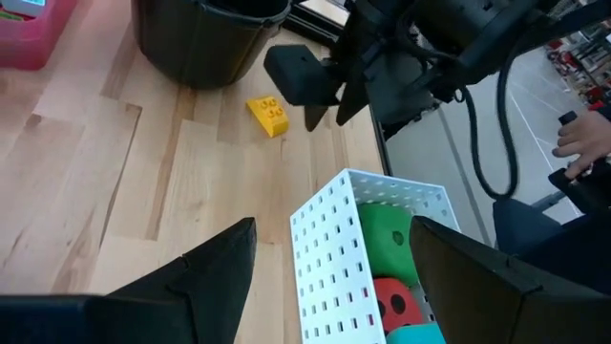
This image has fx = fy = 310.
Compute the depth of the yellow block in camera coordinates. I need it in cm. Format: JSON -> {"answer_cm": 42.1}
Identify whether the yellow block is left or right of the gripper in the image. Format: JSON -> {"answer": "left"}
